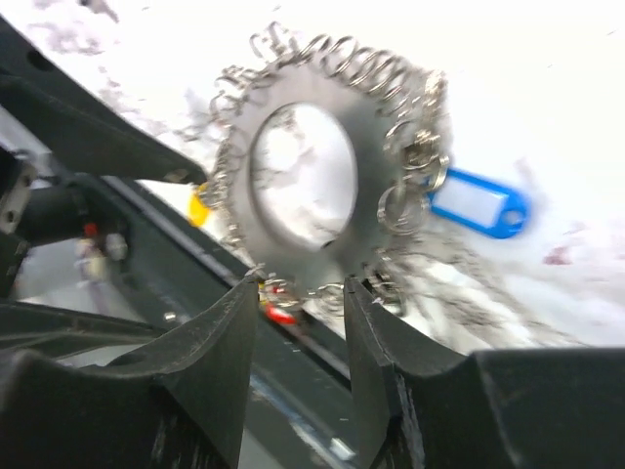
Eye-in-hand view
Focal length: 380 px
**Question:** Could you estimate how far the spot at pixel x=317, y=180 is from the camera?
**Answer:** 22.6 cm

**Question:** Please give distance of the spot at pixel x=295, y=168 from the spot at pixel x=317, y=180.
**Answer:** 1.8 cm

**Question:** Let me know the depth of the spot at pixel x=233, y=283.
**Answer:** 31.6 cm

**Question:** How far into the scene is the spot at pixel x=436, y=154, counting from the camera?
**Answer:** 17.8 cm

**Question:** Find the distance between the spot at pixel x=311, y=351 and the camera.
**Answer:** 27.9 cm

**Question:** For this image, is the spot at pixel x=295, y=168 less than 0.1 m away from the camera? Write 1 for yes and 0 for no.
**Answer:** 0

